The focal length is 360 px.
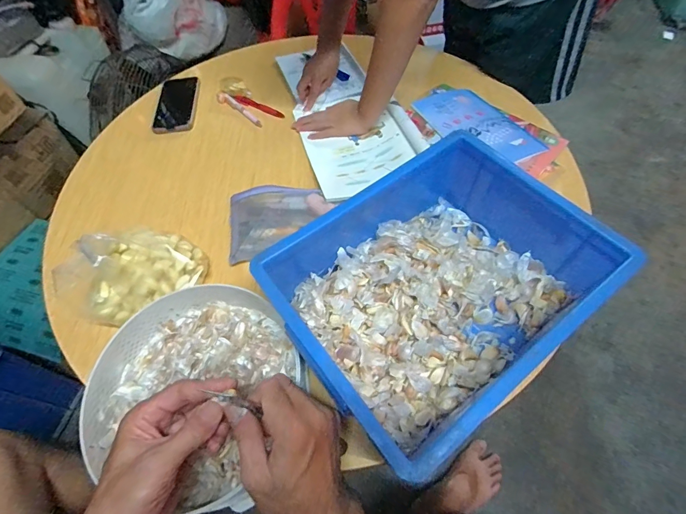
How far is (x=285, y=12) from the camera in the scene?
3.320 feet

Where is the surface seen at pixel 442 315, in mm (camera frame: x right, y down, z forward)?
(130, 77, 476)

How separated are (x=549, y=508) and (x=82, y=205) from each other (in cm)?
115.7

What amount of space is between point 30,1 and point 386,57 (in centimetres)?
118.2

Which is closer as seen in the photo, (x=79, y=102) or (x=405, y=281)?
(x=405, y=281)

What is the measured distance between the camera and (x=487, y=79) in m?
0.786

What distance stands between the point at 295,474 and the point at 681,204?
1.698 meters

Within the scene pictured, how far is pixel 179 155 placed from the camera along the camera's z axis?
69.6 cm

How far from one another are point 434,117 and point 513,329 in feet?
1.303

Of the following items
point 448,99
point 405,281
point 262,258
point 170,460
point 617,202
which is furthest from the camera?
point 617,202

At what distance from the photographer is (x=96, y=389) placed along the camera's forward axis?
1.373 ft

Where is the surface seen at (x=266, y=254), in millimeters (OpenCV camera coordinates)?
(-85, -3, 407)

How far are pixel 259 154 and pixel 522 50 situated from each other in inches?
22.32

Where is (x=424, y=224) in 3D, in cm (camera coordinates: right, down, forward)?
(12.2, -4.8, 54.4)

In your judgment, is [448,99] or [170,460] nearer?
[170,460]

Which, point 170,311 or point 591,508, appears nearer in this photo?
point 170,311

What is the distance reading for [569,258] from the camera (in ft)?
1.513

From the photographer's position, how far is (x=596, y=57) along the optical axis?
1.968 metres

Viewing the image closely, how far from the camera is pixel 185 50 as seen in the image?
117.8 cm

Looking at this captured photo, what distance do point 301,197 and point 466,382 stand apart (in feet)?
1.190

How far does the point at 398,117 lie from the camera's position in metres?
0.666

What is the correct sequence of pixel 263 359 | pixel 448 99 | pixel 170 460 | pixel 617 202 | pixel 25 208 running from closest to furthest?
pixel 170 460 → pixel 263 359 → pixel 448 99 → pixel 25 208 → pixel 617 202

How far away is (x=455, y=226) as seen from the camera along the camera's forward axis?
564 millimetres
